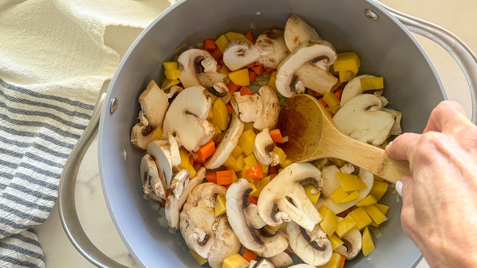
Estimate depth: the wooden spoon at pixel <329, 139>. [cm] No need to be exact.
37
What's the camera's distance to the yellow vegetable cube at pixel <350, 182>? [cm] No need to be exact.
38
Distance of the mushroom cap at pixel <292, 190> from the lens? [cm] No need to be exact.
39
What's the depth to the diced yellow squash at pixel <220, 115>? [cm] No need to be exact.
40
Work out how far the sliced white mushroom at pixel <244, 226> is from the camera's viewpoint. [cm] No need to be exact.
38
